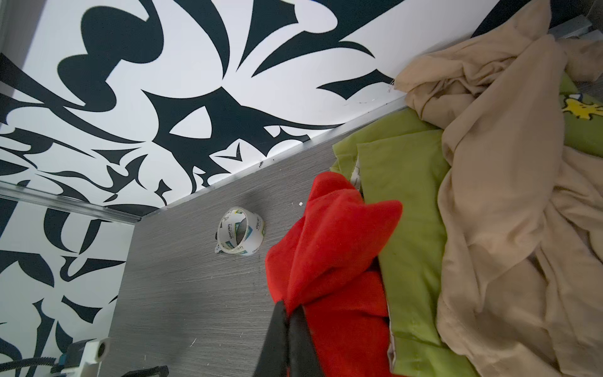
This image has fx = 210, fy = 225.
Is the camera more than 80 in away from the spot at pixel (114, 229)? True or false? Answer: False.
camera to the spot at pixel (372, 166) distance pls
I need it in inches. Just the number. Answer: 11
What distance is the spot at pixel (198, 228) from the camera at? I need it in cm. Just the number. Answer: 56
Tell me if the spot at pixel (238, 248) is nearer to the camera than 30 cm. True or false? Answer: False.
